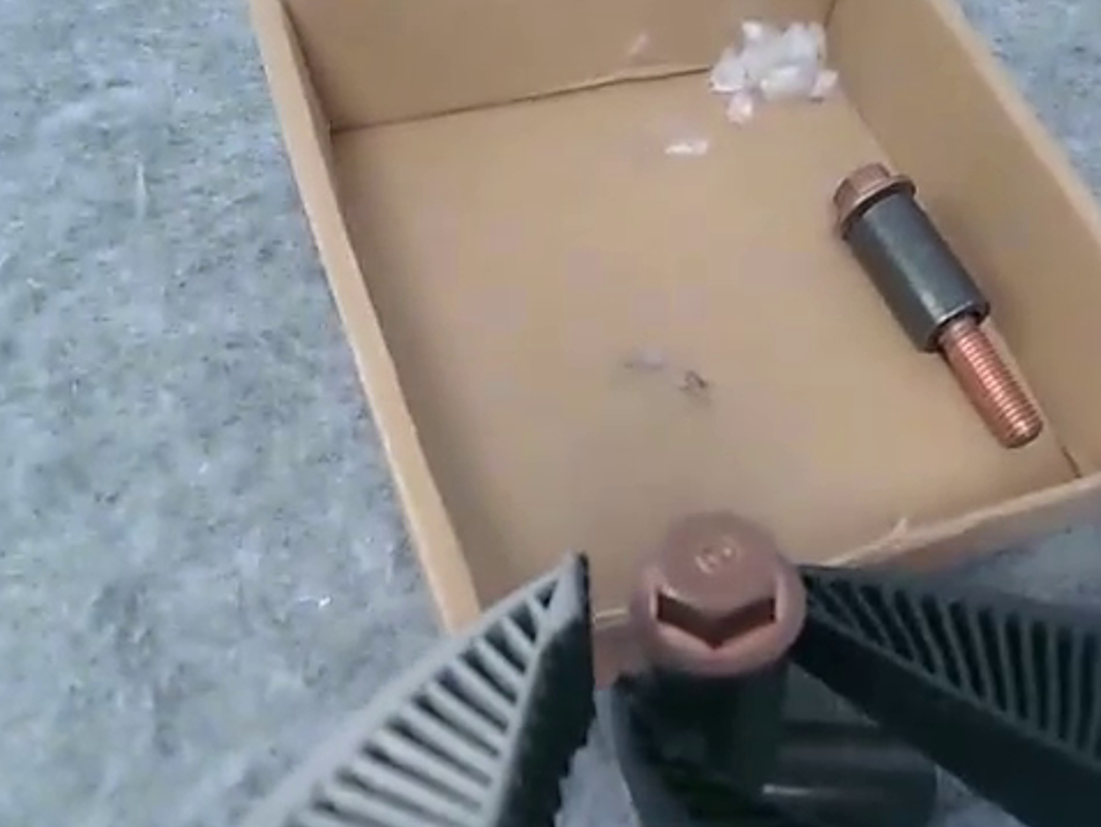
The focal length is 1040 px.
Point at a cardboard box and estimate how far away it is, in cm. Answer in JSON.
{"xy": [386, 377], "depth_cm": 17.3}
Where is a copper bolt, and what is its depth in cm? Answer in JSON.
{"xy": [718, 599], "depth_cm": 11.8}
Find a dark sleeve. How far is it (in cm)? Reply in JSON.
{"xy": [834, 768], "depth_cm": 18.8}
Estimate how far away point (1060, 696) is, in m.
0.124
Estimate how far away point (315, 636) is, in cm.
19.5
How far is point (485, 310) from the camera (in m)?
0.233
